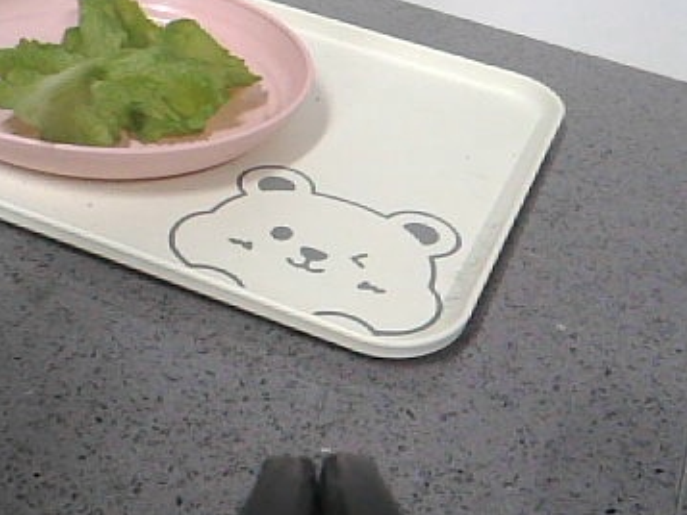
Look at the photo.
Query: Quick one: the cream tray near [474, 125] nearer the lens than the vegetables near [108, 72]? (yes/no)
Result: no
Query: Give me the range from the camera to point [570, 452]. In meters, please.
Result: It's roughly 0.326 m from the lens.
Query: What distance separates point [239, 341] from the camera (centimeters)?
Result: That's 34.5 cm.
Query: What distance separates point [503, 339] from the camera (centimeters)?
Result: Maybe 37.1 cm.
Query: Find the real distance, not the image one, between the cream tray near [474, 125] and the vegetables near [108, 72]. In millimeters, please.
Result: roughly 192 mm
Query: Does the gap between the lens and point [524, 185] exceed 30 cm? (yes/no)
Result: yes
